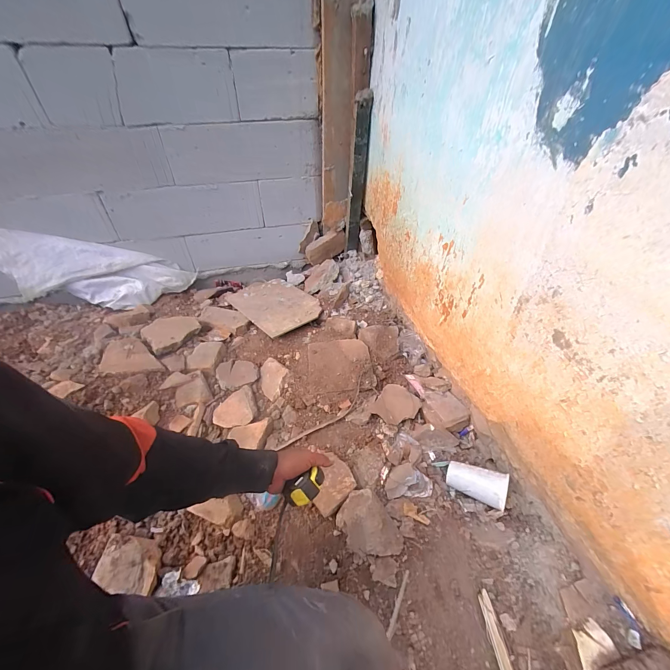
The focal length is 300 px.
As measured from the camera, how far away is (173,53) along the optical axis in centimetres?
106.1

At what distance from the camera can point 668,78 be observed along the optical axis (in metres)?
0.371

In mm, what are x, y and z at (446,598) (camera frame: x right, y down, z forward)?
(225, 532, 610)

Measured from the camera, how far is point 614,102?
0.427 m

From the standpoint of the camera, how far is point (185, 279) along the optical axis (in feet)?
4.928

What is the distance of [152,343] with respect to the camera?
1036 millimetres

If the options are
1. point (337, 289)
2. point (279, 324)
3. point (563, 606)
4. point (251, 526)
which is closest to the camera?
point (563, 606)

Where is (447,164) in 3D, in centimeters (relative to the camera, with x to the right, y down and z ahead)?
(29.8, -45.2, 80.5)

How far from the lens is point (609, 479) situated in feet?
1.731

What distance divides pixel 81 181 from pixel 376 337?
4.377 feet

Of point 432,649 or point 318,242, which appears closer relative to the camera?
point 432,649

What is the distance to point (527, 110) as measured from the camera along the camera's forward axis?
55.5 centimetres

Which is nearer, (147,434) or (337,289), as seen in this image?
(147,434)

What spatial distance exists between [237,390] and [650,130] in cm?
101.6

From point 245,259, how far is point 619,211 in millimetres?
1460

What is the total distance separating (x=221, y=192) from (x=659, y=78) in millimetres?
1408

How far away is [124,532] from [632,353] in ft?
3.433

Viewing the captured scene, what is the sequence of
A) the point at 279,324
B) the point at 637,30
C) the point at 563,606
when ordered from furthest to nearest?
the point at 279,324 → the point at 563,606 → the point at 637,30

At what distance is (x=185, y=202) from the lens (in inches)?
54.48

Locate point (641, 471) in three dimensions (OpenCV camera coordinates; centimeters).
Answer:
(48.1, 21.5, 47.4)

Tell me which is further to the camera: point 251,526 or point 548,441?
point 251,526

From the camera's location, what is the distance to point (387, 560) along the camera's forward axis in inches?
25.82

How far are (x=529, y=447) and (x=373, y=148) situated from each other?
1.163m
